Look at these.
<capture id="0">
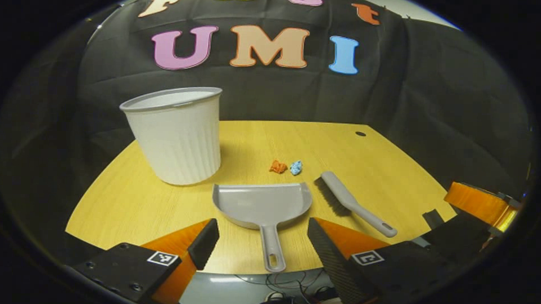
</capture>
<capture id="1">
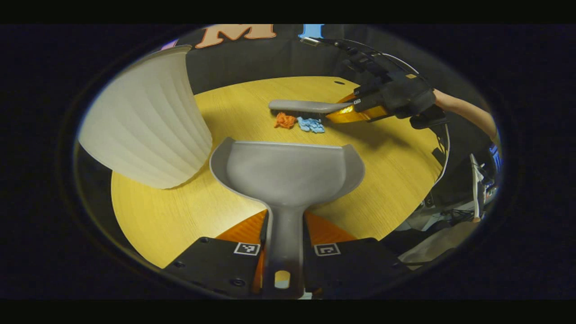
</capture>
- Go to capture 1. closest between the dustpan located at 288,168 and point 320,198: Point 320,198.
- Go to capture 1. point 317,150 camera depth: 0.217m.
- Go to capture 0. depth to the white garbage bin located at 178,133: 0.262m.
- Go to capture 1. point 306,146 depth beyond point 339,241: 0.139m.
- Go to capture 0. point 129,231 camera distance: 0.208m.
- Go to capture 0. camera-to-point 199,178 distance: 0.343m.
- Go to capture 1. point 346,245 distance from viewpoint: 0.067m.
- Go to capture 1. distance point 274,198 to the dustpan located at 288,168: 0.052m.
